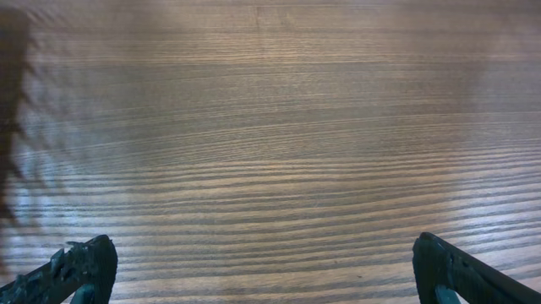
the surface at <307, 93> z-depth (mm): 290
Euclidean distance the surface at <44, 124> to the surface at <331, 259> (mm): 268
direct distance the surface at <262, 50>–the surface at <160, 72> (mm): 114
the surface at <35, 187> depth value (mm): 210
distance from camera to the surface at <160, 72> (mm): 279
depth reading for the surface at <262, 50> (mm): 313
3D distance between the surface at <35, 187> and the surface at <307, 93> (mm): 250
